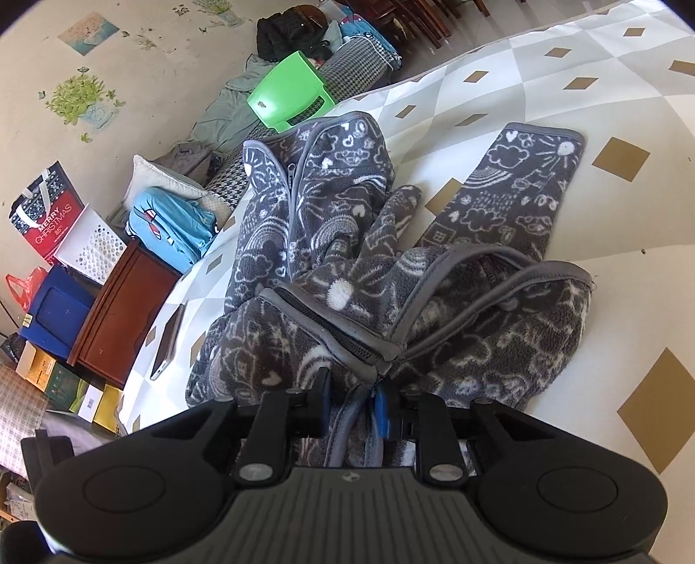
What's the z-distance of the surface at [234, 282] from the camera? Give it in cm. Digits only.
31.5
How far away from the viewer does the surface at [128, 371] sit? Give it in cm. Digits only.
89.0
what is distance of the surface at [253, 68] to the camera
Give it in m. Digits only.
1.525
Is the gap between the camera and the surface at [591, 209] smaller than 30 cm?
Yes.
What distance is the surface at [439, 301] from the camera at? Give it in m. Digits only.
0.149
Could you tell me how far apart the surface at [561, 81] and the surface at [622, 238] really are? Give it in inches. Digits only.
12.0
